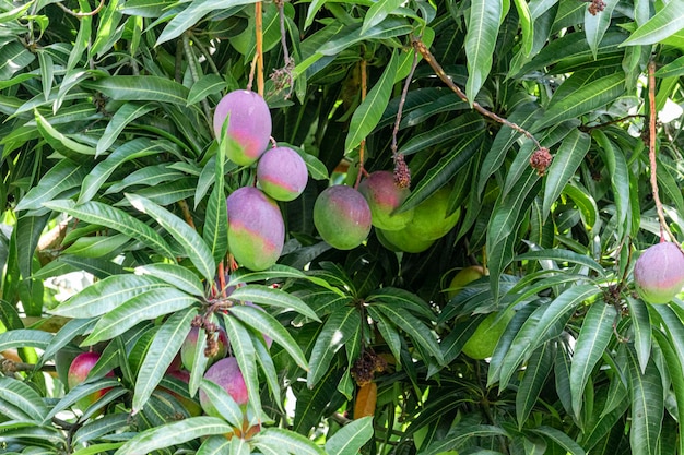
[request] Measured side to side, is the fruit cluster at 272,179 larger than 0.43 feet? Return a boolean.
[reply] False
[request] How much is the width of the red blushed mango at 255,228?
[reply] About 0.2 feet.
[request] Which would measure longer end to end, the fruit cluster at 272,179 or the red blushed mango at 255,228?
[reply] The fruit cluster.
